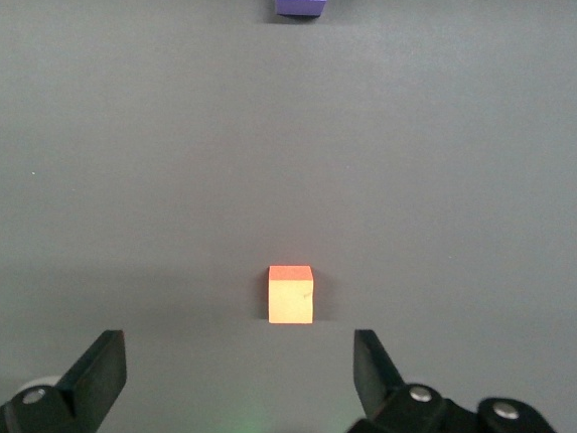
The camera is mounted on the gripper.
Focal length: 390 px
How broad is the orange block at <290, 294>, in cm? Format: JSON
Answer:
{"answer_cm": 6}
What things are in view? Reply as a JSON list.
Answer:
["orange block", "purple block", "black gripper fingers", "grey surface"]
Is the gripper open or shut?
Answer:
Open
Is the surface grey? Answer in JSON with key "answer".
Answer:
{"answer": "yes"}
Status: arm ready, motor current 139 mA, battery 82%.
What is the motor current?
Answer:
The motor current is 139 mA.
